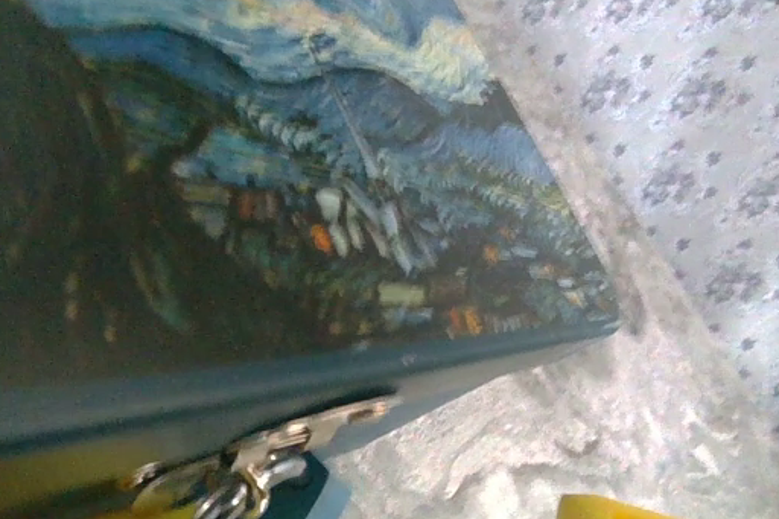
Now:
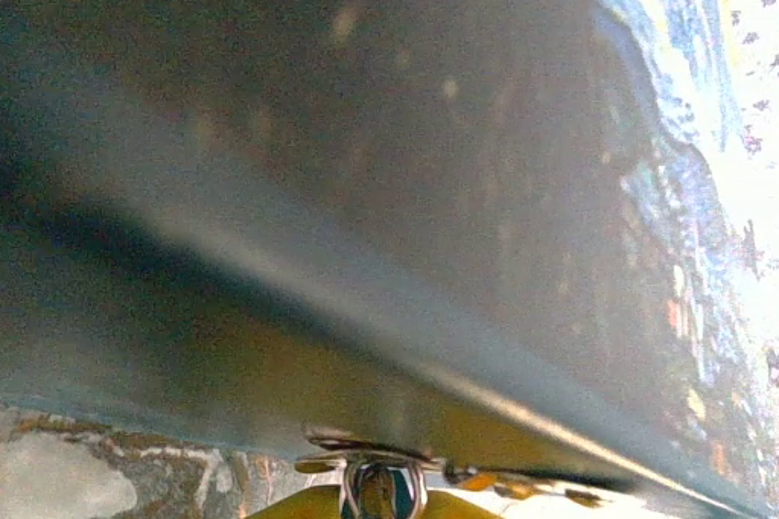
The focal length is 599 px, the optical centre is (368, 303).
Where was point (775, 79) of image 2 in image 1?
[748, 221]
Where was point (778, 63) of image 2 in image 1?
[745, 206]
